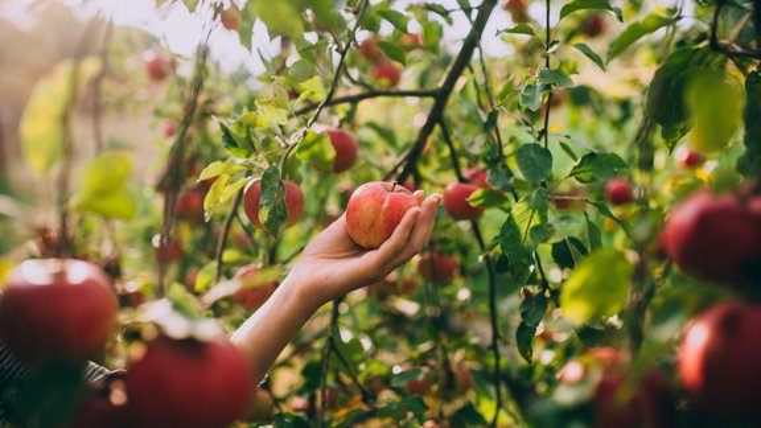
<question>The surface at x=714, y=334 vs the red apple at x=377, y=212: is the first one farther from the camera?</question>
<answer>No.</answer>
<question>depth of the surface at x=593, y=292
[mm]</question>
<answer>~641 mm.</answer>
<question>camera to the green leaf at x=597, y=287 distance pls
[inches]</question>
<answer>~25.3 in.</answer>
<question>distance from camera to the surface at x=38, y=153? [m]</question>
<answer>~0.644 m.</answer>
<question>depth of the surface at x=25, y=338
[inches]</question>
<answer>~24.9 in.</answer>
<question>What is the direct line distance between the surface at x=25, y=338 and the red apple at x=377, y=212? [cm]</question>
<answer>~49.4 cm.</answer>
